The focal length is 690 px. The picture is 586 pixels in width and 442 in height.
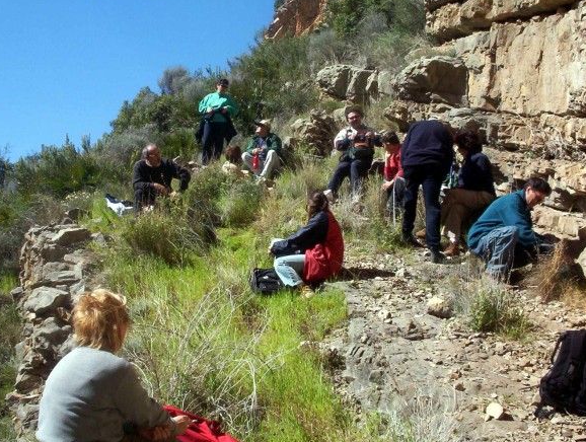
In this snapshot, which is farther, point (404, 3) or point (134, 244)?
point (404, 3)

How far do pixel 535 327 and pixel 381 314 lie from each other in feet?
4.32

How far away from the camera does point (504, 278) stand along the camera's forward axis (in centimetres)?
680

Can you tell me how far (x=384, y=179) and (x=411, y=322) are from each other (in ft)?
12.5

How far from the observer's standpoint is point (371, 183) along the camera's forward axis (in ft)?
31.5

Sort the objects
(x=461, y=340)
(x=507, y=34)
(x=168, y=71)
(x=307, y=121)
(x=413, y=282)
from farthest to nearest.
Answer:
1. (x=168, y=71)
2. (x=307, y=121)
3. (x=507, y=34)
4. (x=413, y=282)
5. (x=461, y=340)

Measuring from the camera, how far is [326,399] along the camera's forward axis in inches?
190

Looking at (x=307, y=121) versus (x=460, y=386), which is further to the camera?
(x=307, y=121)

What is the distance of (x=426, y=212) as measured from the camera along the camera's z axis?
25.8ft

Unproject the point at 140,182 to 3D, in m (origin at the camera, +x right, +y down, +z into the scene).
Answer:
(-2.06, -0.51, 9.33)

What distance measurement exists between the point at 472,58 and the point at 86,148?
995cm

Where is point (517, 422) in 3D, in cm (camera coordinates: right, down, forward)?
(147, 132, 454)

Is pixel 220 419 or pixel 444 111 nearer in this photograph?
pixel 220 419

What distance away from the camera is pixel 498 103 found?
9.15m

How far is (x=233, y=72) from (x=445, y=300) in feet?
48.6

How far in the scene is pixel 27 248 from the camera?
1015 centimetres

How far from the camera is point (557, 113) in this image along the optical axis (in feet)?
24.7

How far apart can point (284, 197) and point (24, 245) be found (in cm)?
398

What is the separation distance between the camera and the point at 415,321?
6.12m

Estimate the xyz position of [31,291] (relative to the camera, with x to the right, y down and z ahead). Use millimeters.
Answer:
(-3114, 840, 8234)

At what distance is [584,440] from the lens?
14.1ft

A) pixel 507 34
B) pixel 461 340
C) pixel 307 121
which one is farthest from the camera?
pixel 307 121

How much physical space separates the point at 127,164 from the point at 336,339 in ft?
33.8
